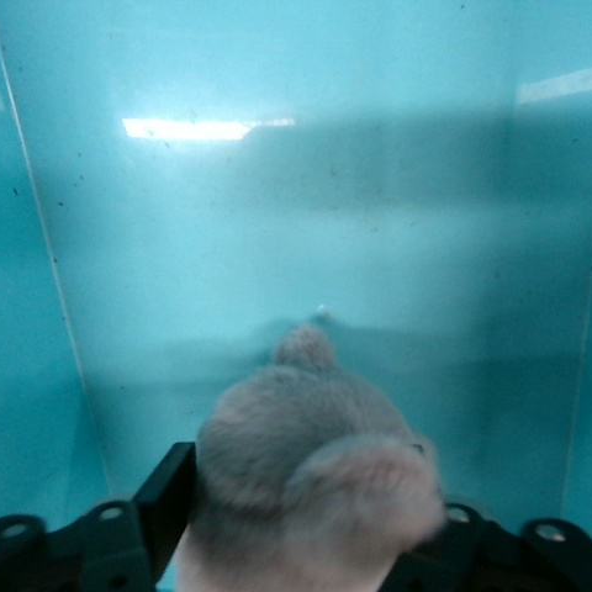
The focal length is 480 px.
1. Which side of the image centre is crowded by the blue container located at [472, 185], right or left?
right
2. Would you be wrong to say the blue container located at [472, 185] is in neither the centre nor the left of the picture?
no
